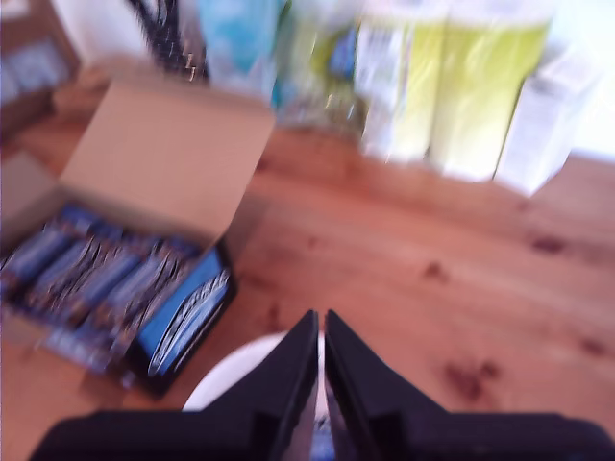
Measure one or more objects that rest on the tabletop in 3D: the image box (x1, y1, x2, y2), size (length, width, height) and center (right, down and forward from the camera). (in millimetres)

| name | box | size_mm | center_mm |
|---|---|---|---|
| light blue package | [137, 249, 230, 376] | [111, 10, 85] | [-108, 85, 412] |

